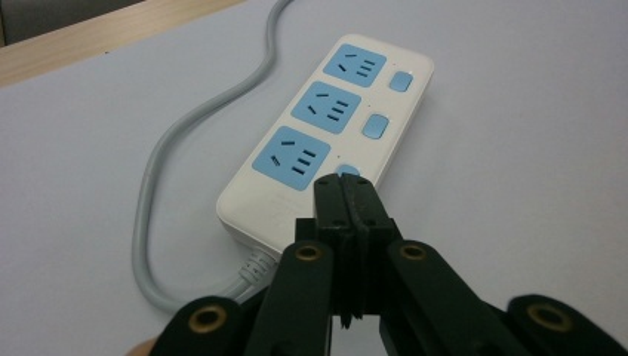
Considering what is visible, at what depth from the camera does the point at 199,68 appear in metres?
0.264

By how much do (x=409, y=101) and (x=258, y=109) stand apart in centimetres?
10.8

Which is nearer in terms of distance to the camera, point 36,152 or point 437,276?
point 437,276

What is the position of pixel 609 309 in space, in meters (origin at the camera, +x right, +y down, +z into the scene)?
(0.153, 0.068, 0.165)

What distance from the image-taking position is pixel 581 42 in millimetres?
273

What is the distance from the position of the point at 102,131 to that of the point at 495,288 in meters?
0.275

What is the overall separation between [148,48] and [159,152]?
0.121 m

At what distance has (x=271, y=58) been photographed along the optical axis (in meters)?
0.262

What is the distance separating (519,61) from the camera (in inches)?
10.26

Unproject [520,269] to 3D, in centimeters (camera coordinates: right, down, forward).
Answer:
(11.4, 5.0, 17.6)

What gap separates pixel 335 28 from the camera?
0.286m

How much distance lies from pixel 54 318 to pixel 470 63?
1.071 feet

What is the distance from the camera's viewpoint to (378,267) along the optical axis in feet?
0.258

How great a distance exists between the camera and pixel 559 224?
18.9cm

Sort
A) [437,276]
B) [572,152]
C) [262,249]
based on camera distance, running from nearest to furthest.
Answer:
[437,276]
[262,249]
[572,152]

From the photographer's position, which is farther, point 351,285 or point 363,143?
point 363,143

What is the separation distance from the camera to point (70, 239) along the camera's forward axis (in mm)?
191

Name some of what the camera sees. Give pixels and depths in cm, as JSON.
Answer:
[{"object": "power strip", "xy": [326, 140], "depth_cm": 18.6}]
